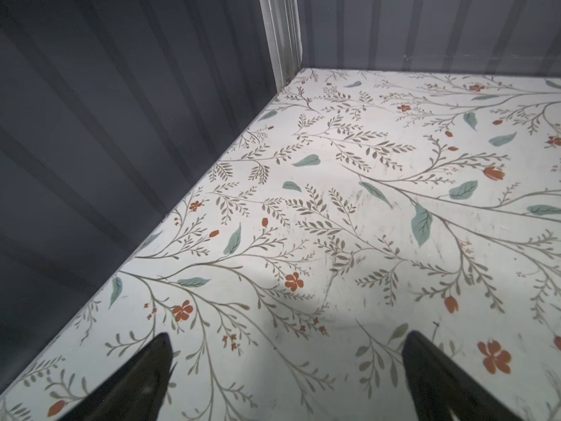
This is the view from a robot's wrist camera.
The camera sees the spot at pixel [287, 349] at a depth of one hundred fifty-eight millimetres.
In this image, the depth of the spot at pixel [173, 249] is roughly two hundred twenty-nine millimetres.
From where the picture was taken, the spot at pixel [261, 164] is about two hundred seventy-nine millimetres away.
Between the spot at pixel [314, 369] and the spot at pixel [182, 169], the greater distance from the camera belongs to the spot at pixel [182, 169].
